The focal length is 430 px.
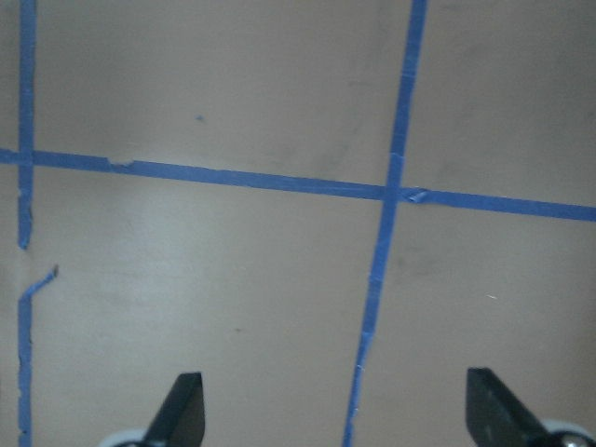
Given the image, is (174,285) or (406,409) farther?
(406,409)

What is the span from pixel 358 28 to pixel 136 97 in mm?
149

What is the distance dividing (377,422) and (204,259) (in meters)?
0.178

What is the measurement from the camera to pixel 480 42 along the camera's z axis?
0.907 feet

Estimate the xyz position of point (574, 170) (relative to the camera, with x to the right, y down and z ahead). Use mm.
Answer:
(187, -37, 292)

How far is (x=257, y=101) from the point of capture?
28.2 cm

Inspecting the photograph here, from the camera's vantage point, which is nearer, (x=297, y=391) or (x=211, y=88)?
(x=211, y=88)

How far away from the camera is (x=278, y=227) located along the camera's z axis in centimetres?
29.7

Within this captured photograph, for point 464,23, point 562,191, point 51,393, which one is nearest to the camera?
point 464,23

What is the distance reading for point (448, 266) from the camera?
304mm

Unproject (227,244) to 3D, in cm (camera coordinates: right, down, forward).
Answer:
(-4.9, 1.3, 29.9)

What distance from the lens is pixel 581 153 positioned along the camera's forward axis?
29.0 cm

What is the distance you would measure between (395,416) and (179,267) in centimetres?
19.5

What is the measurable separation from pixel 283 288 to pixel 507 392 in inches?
7.58

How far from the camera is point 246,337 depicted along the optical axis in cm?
31.2

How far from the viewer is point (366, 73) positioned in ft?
0.916

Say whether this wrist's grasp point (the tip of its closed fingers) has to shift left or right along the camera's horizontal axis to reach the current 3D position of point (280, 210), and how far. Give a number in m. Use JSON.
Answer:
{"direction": "left", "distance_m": 0.025}

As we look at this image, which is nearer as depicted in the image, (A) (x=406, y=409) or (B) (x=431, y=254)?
(B) (x=431, y=254)

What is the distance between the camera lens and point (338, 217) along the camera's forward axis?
29.7 centimetres

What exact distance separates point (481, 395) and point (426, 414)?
21.5cm

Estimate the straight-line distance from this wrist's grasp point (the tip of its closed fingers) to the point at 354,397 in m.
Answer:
0.177

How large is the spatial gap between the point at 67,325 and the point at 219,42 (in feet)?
0.728

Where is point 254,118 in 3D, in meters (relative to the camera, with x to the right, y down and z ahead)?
(-0.029, -0.070, 0.284)

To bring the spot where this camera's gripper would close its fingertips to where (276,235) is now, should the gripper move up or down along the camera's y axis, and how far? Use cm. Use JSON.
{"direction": "up", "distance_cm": 5.1}

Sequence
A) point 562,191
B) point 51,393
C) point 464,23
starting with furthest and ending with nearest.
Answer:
point 51,393 → point 562,191 → point 464,23

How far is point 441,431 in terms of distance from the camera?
1.075 ft

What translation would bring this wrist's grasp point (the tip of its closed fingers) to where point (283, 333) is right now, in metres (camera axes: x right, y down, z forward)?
(-0.024, 0.021, 0.151)
